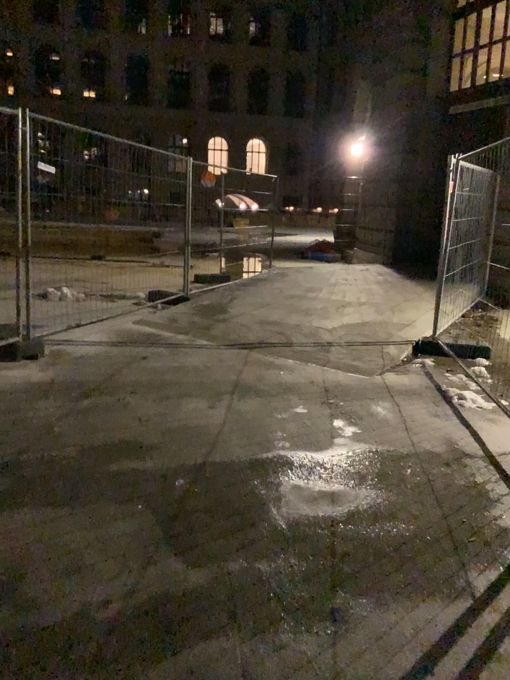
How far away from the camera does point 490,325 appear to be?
4.94 meters

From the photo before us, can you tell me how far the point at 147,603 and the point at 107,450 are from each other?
4.32 ft

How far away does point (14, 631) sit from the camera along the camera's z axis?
1910 mm

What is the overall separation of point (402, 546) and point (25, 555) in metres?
1.51

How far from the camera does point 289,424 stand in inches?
152

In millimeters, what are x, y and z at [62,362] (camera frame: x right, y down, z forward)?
(-1551, 180, 4848)

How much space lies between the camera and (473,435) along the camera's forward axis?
12.8 ft

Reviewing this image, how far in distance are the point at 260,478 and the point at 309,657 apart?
123 centimetres

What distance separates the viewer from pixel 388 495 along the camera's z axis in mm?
2997

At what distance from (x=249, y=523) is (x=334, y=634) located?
72cm

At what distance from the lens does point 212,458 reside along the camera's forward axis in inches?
129

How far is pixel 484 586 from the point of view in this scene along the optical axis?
2303mm

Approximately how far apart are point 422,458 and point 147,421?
5.42ft

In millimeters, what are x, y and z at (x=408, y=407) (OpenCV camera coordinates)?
(1104, 487, 4373)

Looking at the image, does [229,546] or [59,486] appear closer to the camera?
[229,546]

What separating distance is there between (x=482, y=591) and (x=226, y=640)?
989 millimetres

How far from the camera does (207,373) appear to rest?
483 cm

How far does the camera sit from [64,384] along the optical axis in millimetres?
4322

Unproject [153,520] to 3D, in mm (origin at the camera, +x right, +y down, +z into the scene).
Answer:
(-438, 778, 2606)
